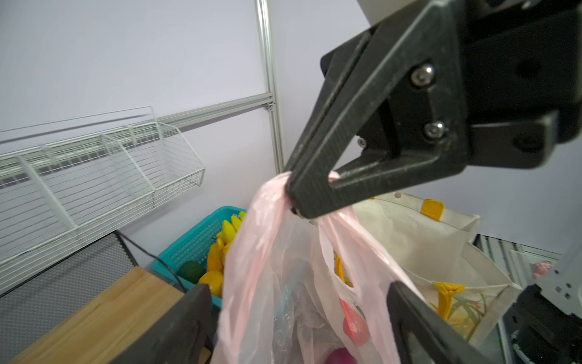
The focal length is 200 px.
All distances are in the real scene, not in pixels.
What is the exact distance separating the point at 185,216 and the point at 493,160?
0.674 metres

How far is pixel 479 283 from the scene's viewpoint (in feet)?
0.998

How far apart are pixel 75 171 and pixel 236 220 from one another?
353mm

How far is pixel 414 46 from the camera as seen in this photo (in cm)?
6.8

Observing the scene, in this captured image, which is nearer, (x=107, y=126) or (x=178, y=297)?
(x=178, y=297)

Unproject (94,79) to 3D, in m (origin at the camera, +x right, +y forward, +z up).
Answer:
(-0.385, 0.393, 0.180)

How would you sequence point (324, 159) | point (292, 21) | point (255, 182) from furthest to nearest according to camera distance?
point (255, 182) → point (292, 21) → point (324, 159)

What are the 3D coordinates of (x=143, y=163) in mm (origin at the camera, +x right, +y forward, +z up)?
(-362, 488, 34)

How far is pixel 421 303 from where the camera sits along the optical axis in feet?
0.220

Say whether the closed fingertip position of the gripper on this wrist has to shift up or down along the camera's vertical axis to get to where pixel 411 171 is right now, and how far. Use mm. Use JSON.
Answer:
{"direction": "up", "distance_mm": 54}

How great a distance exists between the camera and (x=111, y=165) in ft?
1.441

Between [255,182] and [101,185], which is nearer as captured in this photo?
[101,185]

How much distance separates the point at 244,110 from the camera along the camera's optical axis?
0.733 metres

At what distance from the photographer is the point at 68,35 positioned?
1.172ft

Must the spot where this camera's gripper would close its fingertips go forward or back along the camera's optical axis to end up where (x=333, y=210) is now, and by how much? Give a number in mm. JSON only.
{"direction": "back", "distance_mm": 17}

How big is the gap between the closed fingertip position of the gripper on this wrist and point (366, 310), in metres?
0.035

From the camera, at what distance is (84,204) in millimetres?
411

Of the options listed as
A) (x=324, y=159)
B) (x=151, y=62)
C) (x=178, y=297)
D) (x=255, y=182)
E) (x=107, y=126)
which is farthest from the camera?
(x=255, y=182)

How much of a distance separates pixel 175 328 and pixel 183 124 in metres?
0.551

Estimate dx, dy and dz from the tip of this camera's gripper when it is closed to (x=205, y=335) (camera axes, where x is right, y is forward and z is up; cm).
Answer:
(-4.0, -0.1, -1.6)

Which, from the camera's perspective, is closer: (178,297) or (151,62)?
(178,297)

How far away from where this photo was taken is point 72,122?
37.6cm

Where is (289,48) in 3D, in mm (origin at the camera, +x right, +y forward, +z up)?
(-17, 723, 433)

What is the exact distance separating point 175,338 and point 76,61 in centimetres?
52.5

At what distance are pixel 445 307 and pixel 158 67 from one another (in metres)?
0.697

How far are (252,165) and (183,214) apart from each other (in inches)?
11.90

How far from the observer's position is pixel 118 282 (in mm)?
376
